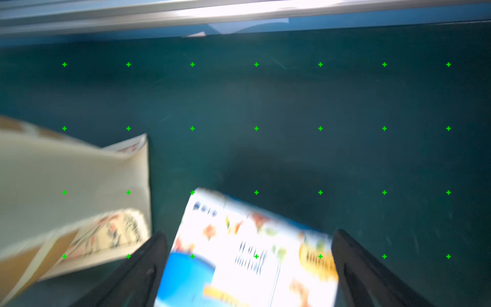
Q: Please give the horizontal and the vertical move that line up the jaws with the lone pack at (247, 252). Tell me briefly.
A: Translate 0.1 cm right and 4.6 cm down.
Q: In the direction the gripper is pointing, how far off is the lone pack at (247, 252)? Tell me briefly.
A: About 2.6 cm along the axis.
